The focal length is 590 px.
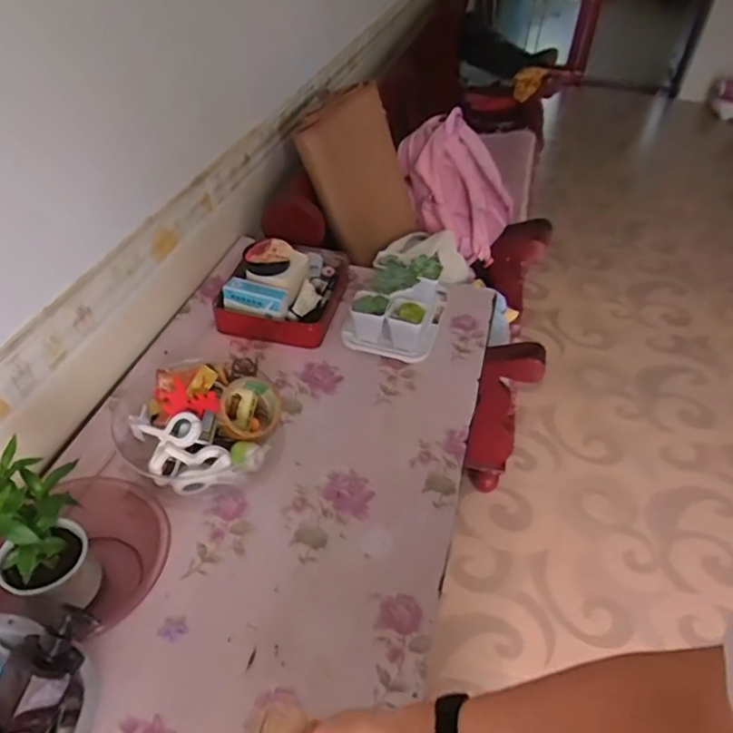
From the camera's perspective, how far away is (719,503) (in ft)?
5.651

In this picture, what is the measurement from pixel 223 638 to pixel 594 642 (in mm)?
1087

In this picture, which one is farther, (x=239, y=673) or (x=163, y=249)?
(x=163, y=249)

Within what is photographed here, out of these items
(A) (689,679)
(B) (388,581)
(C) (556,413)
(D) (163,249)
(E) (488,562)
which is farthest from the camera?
(C) (556,413)

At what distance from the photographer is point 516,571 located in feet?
5.086

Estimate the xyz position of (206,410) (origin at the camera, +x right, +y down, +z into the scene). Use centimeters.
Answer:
(-24.1, 6.6, 89.1)

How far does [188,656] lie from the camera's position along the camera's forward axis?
0.697 metres

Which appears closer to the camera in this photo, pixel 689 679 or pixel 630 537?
pixel 689 679

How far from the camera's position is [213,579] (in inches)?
30.29

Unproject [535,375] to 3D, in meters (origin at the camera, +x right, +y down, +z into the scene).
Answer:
(0.398, 0.020, 1.390)

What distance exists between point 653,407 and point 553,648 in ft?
3.059

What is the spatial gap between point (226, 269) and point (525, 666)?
3.777 feet

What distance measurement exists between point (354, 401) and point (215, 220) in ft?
1.610

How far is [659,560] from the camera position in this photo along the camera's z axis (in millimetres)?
1605

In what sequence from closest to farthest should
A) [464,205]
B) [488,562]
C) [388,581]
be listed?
[388,581]
[488,562]
[464,205]

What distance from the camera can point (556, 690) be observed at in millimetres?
438

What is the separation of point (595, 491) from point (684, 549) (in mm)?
270

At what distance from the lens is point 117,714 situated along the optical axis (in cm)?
65.1

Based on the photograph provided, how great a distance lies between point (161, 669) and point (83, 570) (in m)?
0.152

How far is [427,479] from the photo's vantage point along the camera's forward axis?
2.959 feet

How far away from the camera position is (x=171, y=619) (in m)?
0.726

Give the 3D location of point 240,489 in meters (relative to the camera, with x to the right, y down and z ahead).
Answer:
(-0.184, 0.180, 0.866)

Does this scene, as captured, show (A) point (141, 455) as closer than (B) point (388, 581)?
No
